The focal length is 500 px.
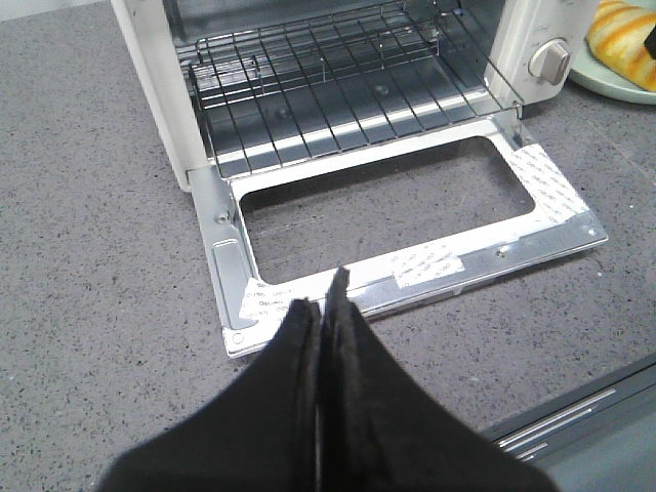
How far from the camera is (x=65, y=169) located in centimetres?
47.0

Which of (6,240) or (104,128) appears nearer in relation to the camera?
(6,240)

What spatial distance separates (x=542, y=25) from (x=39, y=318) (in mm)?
447

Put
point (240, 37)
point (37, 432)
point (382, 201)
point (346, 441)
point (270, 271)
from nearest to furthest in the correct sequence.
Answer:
1. point (346, 441)
2. point (37, 432)
3. point (270, 271)
4. point (382, 201)
5. point (240, 37)

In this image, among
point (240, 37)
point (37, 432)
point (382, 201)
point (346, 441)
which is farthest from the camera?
point (240, 37)

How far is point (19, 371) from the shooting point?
352mm

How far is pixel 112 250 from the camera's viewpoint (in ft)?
1.355

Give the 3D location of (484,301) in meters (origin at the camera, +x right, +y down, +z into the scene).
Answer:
(0.117, 0.059, 0.379)

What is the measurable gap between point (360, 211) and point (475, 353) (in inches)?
5.86

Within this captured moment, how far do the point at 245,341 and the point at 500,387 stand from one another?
17.3 centimetres

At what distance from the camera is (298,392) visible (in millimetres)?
80

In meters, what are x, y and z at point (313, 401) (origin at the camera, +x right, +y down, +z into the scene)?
(-0.003, 0.033, 0.093)

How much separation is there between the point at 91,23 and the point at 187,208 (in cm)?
34.0

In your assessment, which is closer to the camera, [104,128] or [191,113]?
[191,113]

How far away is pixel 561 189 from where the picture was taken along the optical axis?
39.4 centimetres

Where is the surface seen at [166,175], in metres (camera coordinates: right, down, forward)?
(-0.149, -0.044, 0.463)

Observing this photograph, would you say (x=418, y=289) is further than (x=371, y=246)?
No

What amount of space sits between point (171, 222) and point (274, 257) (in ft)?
0.318

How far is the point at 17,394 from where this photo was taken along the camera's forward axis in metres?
0.342

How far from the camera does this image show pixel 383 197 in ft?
1.451

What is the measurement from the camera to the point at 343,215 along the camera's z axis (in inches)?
16.95

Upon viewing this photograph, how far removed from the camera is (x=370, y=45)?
512 millimetres

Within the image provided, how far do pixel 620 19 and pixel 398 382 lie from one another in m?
0.584
